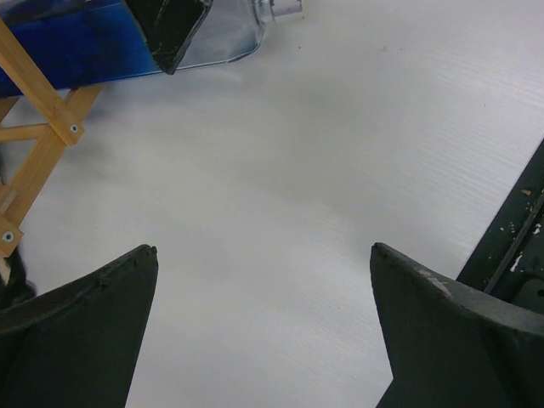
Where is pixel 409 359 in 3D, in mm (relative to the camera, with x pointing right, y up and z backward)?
(41, -47, -110)

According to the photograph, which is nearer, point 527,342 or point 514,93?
point 527,342

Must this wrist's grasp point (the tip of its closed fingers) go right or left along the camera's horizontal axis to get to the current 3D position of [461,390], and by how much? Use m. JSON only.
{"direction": "right", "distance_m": 0.046}

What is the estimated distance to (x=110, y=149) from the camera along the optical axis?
1.286ft

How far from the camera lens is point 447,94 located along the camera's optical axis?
0.303m

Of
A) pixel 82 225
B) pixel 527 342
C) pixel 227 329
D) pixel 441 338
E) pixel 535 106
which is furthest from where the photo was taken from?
pixel 82 225

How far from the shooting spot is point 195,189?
37.3 centimetres

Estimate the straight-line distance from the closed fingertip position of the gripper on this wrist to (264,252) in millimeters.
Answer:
215

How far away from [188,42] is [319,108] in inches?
5.11

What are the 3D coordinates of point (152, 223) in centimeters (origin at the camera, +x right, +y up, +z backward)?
(-12.8, -2.0, -39.1)

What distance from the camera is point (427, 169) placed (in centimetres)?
31.4

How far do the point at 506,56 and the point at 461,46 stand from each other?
0.034 meters

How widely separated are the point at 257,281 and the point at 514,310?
298 mm

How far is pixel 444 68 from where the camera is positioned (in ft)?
0.987

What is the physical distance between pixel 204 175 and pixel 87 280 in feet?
0.889

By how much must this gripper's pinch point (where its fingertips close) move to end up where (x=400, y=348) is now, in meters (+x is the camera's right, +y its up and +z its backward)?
(0.045, -0.026, 0.033)

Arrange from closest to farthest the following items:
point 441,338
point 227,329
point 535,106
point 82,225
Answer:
point 441,338 < point 535,106 < point 227,329 < point 82,225

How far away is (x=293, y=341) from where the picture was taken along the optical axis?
36.8 centimetres

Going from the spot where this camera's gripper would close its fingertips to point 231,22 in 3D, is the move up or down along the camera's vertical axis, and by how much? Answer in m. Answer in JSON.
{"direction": "up", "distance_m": 0.149}

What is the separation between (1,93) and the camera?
33.9 cm

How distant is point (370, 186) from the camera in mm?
329

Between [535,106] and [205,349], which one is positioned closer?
[535,106]

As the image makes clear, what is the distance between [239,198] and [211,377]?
20.2cm

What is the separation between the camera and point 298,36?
32.6 cm

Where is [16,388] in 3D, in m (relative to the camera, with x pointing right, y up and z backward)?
(-0.045, -0.032, -0.063)

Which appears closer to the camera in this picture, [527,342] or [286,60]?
[527,342]

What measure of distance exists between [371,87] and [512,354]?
0.286m
